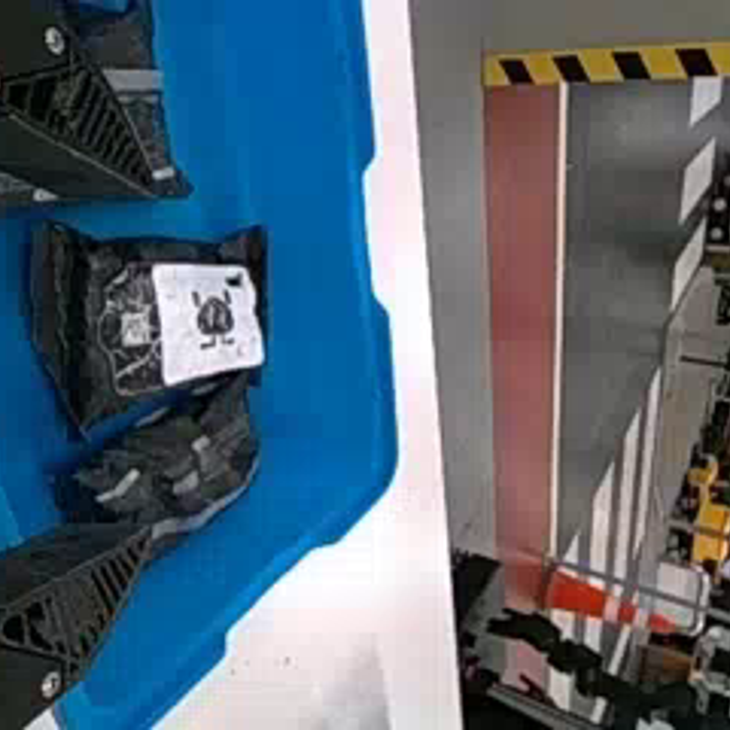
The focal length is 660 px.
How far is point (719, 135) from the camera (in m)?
7.865
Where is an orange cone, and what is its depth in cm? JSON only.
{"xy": [573, 597], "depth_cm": 405.2}
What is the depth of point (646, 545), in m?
7.591
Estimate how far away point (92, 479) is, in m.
0.281
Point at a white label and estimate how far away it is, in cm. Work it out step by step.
Position in the image: (205, 296)
Endpoints: (203, 264), (214, 373)
Span in pixels = √((214 - 203)² + (373 - 264)²) = 110 px
Actual span ≈ 5.3 cm
Depth = focal length × actual span / span in pixels = 660 × 5.3 / 110 = 31.8 cm
